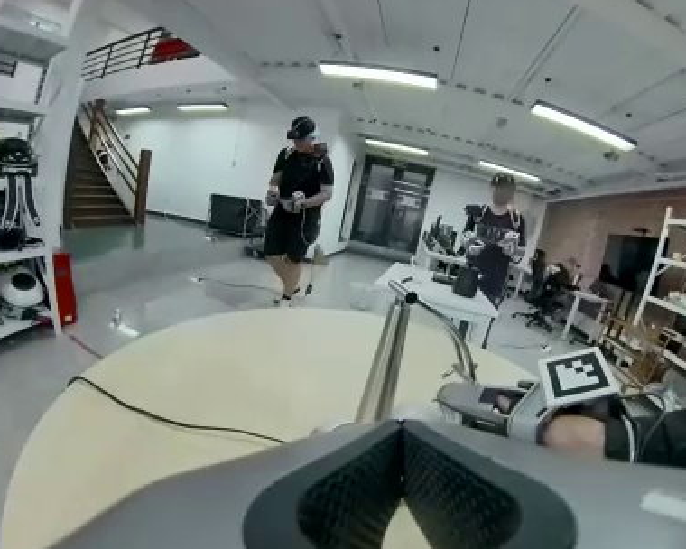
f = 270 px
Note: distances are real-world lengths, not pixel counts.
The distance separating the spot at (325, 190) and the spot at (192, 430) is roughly 7.6 ft.
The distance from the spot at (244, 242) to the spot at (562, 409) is 16.0 ft.
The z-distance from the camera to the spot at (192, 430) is 1.1 ft.
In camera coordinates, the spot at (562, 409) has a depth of 0.5 ft.
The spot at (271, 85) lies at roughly 13.3 ft from the camera.
